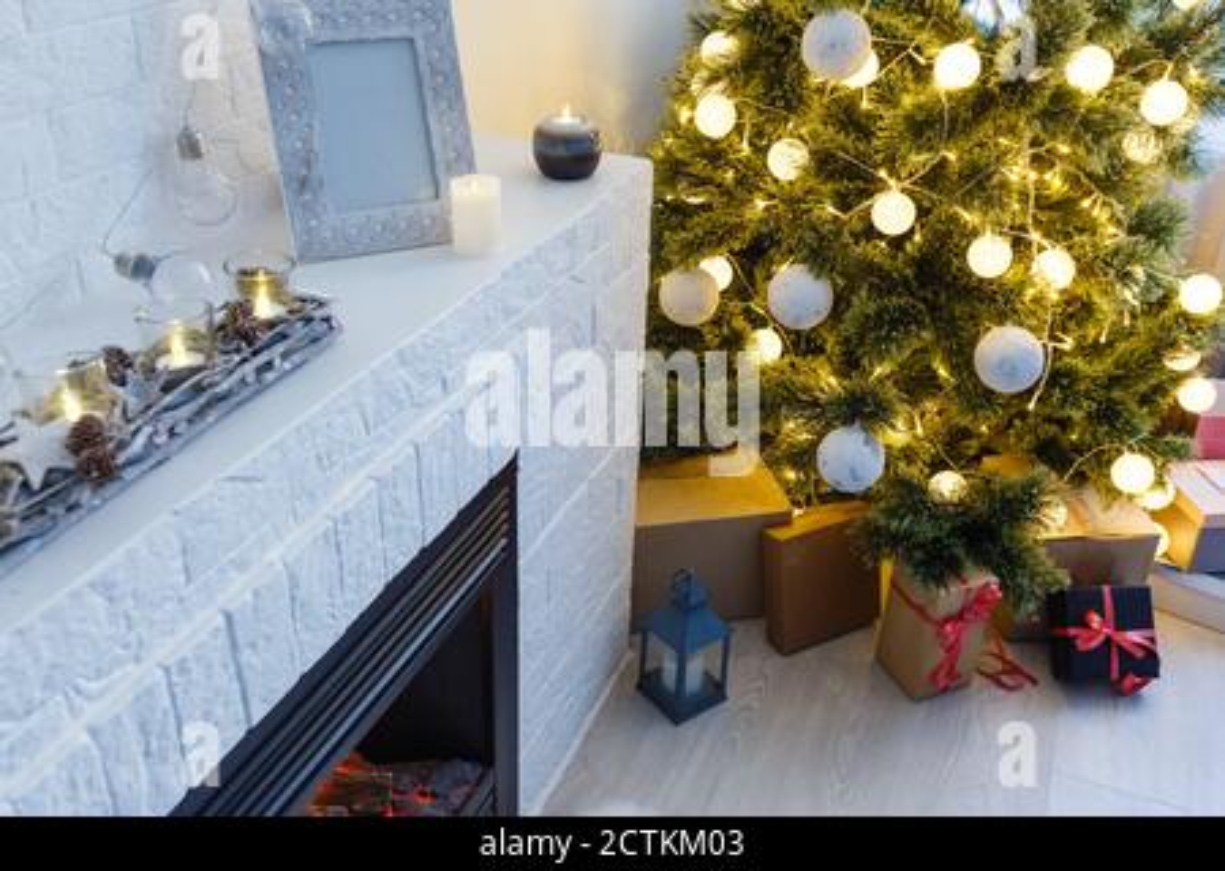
Along the camera's viewing axis, the gift box @ (1092, 553) is 3.1 m out.
Looking through the camera, the brown kraft gift box @ (703, 534) is about 3.0 m away.
The distance between the lens and the black gift box with red ribbon @ (1103, 638) is 3.0 m.
